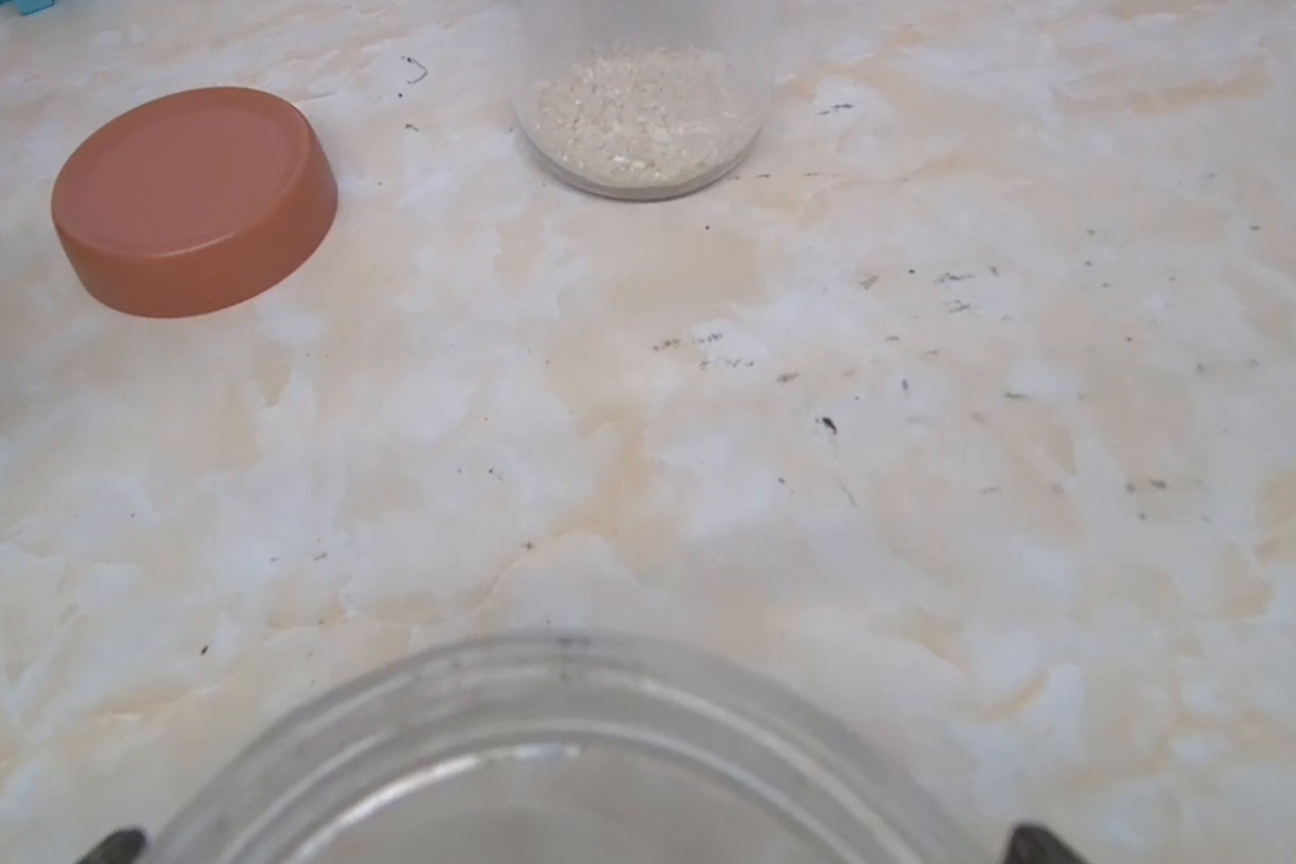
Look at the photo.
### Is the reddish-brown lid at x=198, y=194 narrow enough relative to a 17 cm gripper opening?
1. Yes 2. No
1

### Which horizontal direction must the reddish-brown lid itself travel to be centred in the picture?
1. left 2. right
2

